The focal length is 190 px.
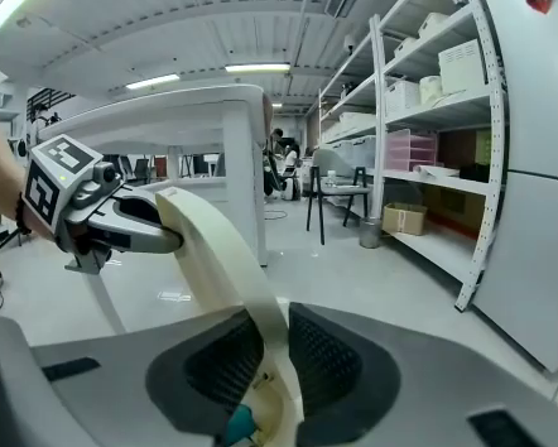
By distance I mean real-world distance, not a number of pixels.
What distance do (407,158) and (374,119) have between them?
85.4cm

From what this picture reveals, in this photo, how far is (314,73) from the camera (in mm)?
3591

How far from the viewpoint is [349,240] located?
164.5cm

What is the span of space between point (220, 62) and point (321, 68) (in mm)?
2263

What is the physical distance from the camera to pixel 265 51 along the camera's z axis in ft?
9.444

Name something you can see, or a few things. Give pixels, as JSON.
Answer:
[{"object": "lid", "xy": [220, 264]}]

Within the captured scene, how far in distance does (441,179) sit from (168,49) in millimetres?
4440

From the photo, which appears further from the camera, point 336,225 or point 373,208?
point 336,225

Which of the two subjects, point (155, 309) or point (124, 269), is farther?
point (124, 269)

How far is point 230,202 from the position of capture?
37.9 centimetres

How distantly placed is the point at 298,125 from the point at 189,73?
10.540ft

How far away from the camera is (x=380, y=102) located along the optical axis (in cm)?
127.4

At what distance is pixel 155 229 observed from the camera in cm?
18.4

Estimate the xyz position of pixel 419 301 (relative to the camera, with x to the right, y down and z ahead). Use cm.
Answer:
(73.0, 41.3, 83.3)

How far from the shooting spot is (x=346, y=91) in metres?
2.047

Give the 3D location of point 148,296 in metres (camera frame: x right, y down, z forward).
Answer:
(-0.716, 0.408, 0.903)

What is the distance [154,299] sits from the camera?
2.901ft

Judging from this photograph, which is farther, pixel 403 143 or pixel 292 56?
pixel 292 56
